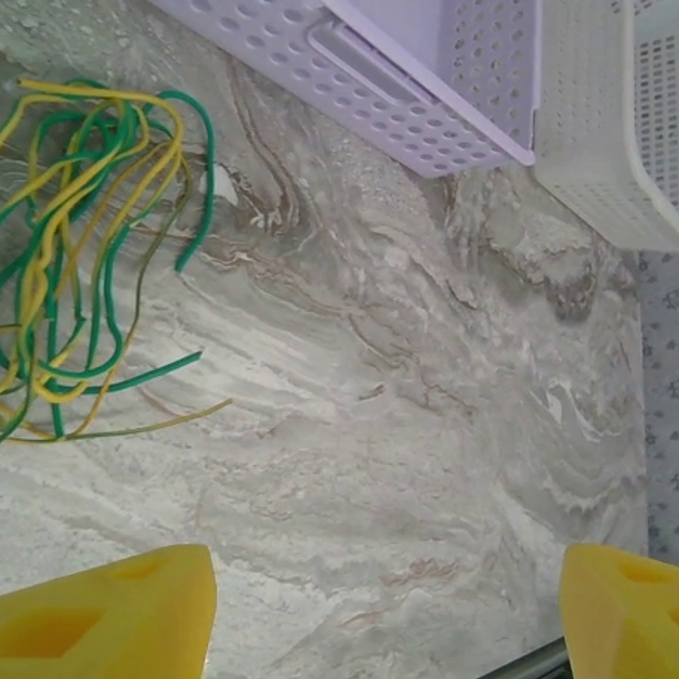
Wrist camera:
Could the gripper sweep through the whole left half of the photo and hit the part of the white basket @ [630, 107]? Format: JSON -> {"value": "no"}
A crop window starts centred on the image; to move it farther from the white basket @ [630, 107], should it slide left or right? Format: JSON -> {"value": "left"}
